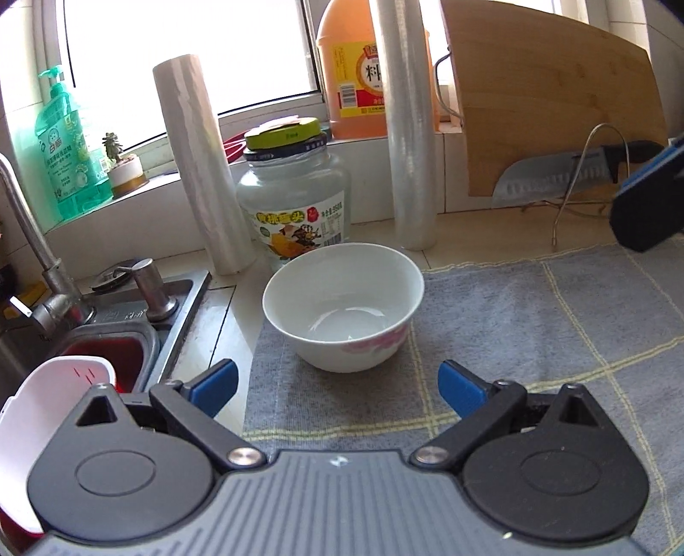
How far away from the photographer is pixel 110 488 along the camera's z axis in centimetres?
4.1

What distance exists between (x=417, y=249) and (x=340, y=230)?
0.287ft

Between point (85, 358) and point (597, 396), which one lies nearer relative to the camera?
point (597, 396)

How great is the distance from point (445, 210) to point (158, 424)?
0.40 metres

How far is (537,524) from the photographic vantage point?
3.4 cm

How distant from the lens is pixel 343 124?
0.35m

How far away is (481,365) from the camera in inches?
7.99

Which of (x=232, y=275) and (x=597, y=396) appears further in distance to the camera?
(x=232, y=275)

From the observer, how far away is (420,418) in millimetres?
181

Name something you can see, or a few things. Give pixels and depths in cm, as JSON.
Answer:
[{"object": "grey mat", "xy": [534, 333], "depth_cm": 21.3}, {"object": "bowl", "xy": [343, 306], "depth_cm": 25.7}]

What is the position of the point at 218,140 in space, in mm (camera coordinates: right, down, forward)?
(-123, -150, 288)

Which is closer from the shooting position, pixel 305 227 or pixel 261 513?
pixel 261 513

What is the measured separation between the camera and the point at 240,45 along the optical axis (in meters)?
0.38

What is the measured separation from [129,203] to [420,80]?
40.2 centimetres

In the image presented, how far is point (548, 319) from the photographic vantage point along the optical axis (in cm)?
22.2

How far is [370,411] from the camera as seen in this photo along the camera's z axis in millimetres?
191

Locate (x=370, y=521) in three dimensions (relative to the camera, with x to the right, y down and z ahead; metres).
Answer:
(0.005, 0.037, 0.041)

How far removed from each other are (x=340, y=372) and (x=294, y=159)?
0.595 feet
